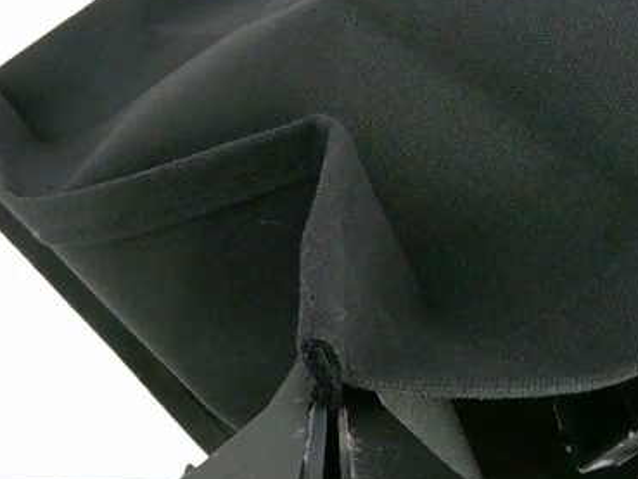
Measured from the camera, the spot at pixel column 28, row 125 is 24.6cm away.
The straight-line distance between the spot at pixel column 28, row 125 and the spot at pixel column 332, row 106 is 14.1cm.
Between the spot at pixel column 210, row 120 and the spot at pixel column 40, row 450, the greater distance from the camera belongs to the spot at pixel column 40, row 450.
